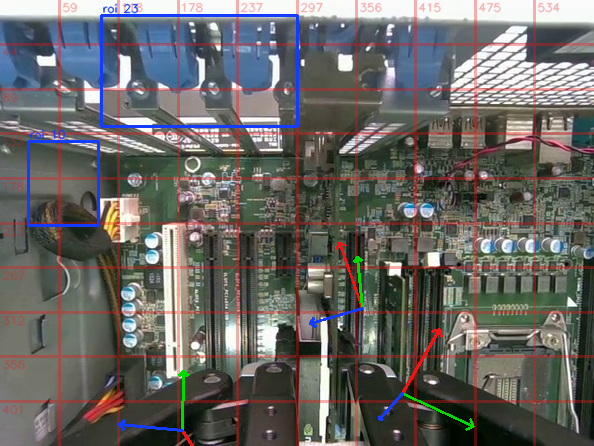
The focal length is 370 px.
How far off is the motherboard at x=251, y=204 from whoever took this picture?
about 21.1 centimeters
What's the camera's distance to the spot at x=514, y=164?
about 20.5 centimeters
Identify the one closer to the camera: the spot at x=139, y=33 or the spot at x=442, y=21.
the spot at x=442, y=21
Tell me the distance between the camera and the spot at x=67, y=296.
about 17.3 centimeters
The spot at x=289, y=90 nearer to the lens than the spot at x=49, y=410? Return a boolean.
true
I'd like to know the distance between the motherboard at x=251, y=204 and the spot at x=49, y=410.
about 13.5 centimeters
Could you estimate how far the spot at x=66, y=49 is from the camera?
about 8.5 centimeters
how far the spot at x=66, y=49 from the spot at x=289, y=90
about 5.5 centimeters
